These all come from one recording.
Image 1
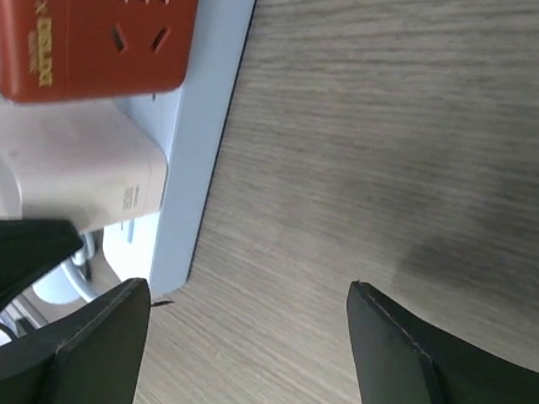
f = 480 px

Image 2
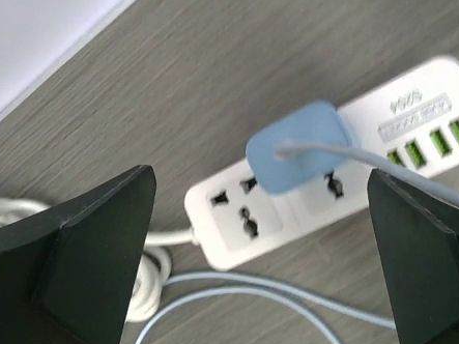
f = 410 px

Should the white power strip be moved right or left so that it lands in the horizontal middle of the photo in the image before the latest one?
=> Right.
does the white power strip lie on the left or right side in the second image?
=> Right.
